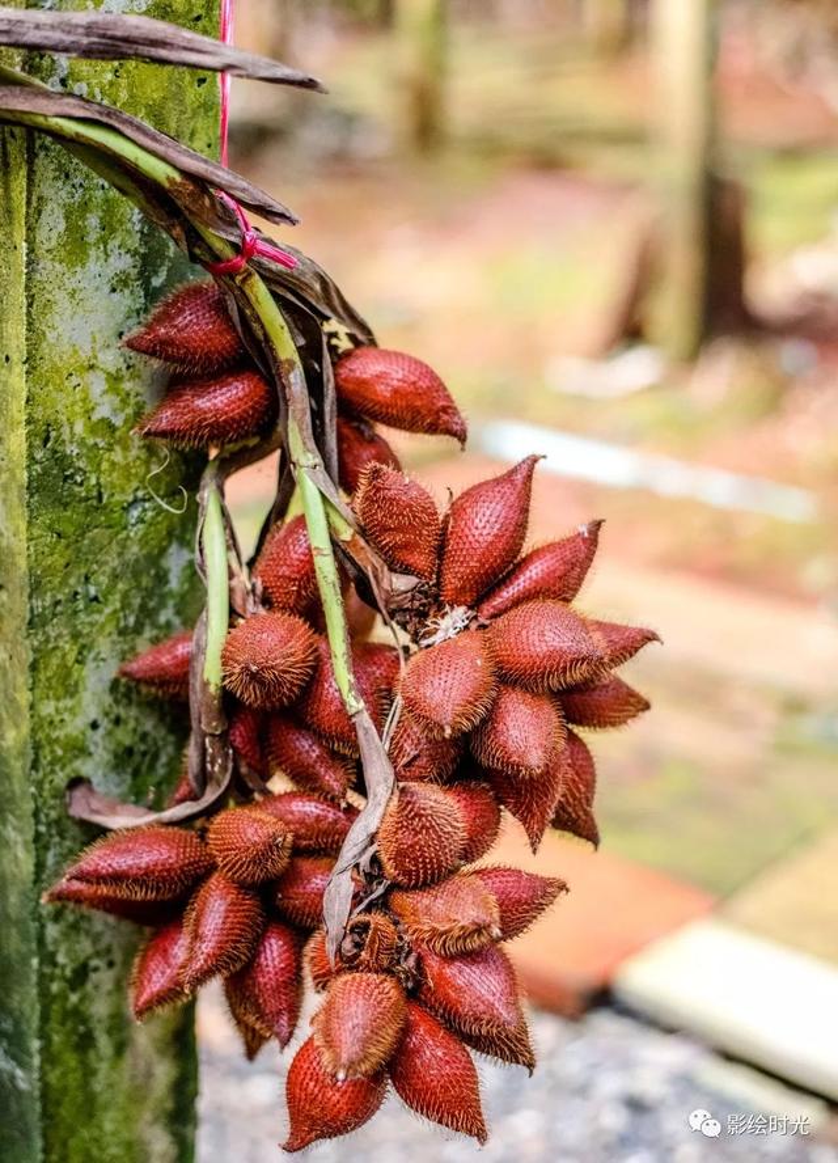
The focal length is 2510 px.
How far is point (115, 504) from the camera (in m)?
1.033
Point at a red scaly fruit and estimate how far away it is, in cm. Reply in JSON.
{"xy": [143, 863], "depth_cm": 99.0}
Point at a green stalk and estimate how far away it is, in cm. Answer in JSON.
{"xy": [293, 432], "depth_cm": 96.8}
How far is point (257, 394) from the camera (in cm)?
98.7
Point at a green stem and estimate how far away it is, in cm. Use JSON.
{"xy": [214, 584], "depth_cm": 99.1}
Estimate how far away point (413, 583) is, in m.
0.984
